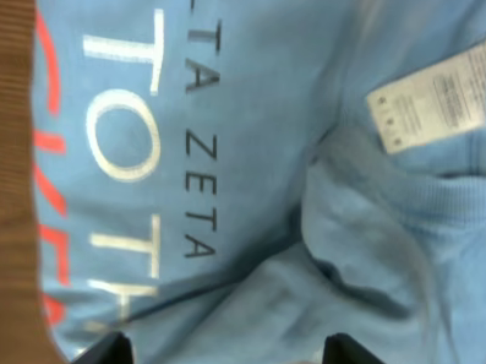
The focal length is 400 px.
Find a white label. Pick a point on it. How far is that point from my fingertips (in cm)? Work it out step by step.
Where the fingertips would meet: at (225, 353), depth ≈ 9.5 cm
White label: at (430, 106), depth ≈ 14.7 cm
Forward = object depth − fingertip depth = 14.7 − 9.5 = 5.2 cm
Right of the fingertips ≈ 7.6 cm
Down from the fingertips ≈ -7.3 cm
Straight-line distance = √(forward² + right² + down²) = √(5.2² + 7.6² + (-7.3)²) = 11.8 cm
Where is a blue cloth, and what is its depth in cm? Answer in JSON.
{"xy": [247, 238], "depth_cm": 17.7}
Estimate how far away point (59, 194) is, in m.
0.178
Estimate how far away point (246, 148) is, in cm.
16.7
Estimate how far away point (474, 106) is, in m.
0.145
